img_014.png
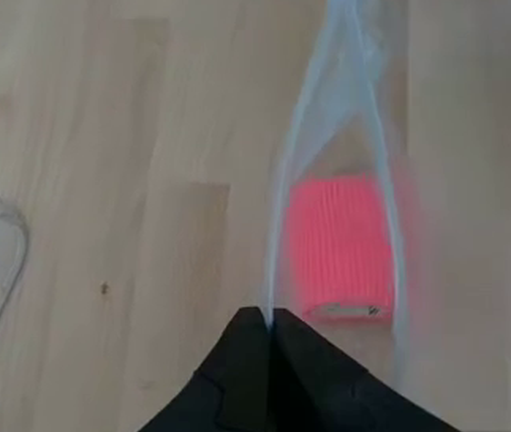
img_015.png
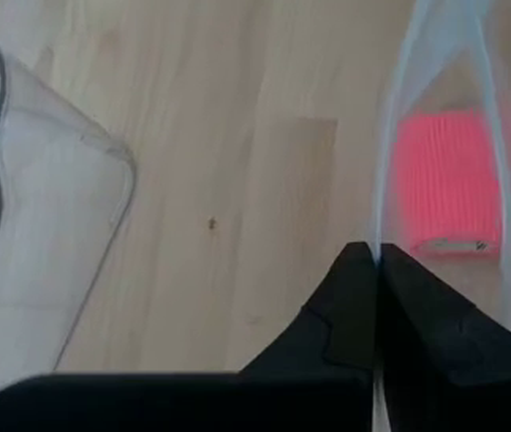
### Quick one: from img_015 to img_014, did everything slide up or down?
Down

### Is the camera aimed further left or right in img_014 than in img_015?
Right

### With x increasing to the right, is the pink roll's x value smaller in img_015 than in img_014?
No

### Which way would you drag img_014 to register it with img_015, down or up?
Up

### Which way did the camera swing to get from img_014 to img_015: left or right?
Left

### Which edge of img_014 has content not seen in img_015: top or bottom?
Top

